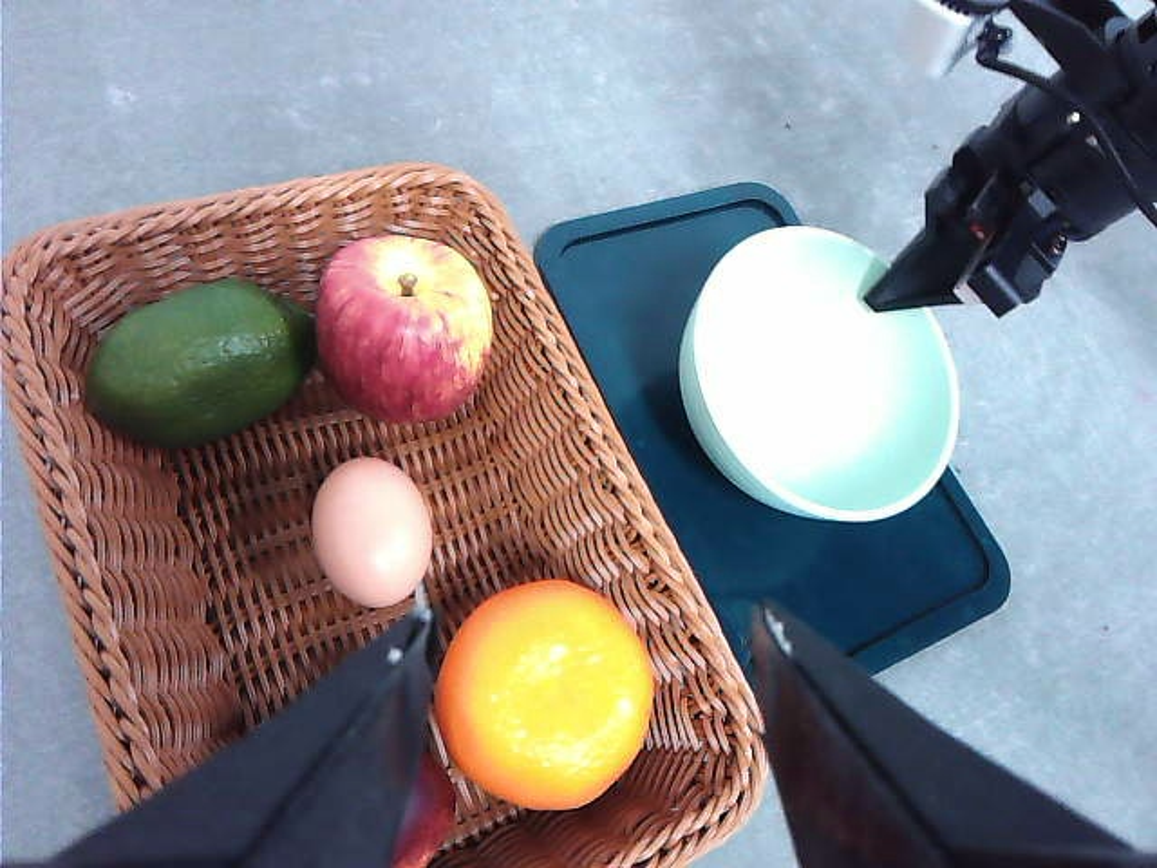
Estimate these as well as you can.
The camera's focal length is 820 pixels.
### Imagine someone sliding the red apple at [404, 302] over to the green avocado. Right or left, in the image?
left

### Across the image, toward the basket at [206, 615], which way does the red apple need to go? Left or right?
left

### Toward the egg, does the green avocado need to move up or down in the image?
down

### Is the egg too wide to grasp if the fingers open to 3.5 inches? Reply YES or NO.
NO

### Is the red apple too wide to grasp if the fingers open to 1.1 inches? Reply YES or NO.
YES

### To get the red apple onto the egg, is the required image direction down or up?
down

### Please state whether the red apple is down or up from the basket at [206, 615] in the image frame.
up

